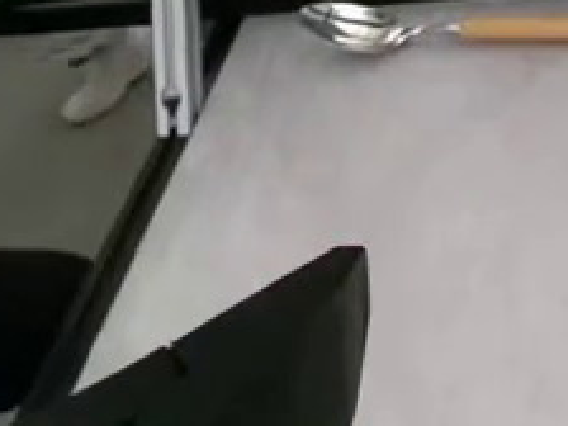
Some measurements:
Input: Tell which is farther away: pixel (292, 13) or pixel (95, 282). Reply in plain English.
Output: Pixel (292, 13) sits farther back.
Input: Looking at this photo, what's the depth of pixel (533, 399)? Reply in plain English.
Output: It's about 31.3 cm away.
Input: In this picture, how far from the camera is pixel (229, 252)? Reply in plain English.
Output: The depth is 42.1 cm.
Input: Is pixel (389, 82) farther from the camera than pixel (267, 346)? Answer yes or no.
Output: yes
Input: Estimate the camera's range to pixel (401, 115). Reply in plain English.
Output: It's 44.9 cm away.
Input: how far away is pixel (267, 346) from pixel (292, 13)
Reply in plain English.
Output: Just about 48.8 cm.
